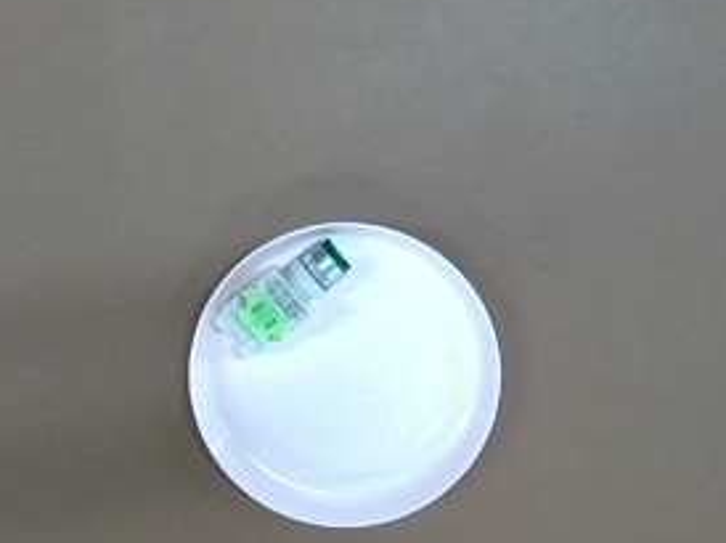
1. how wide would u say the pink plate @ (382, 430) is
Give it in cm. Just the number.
18.6
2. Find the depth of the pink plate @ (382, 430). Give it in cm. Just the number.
62.5
